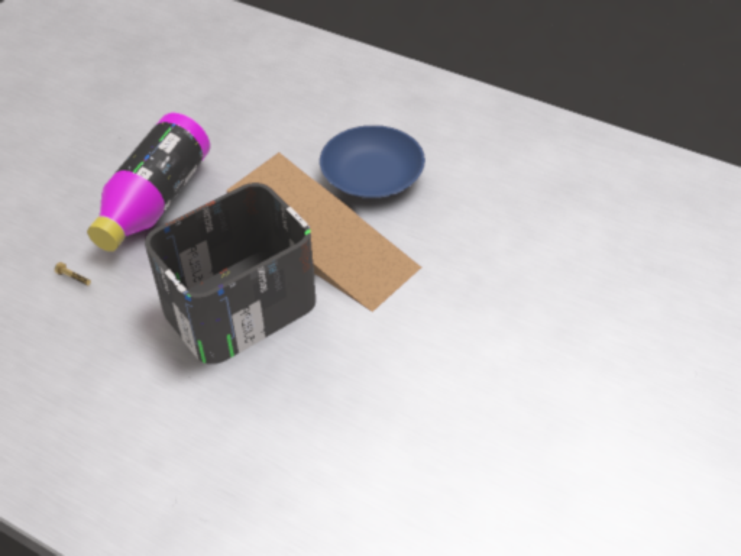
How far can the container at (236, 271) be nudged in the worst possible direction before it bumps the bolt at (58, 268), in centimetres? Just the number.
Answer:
7.1
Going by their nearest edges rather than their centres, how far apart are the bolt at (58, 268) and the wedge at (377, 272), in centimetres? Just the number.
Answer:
14.0
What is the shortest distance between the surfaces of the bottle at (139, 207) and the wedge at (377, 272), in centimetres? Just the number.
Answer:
5.0
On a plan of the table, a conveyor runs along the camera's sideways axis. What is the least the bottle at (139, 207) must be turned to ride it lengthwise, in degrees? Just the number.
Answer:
68
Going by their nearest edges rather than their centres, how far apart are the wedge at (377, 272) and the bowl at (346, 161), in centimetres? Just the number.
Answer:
1.2
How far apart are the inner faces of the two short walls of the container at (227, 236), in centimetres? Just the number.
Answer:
10.9
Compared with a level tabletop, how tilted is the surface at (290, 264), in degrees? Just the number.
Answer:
90
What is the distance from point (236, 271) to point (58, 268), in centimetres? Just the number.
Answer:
15.6
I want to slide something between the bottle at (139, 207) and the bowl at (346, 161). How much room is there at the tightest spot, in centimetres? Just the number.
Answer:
10.6
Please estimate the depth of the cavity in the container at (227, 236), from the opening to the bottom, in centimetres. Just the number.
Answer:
8.1
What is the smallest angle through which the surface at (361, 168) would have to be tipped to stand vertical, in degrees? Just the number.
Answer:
90
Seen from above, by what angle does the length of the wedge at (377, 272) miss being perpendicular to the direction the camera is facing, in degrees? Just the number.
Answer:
41
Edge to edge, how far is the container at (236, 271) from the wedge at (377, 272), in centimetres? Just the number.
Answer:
0.5
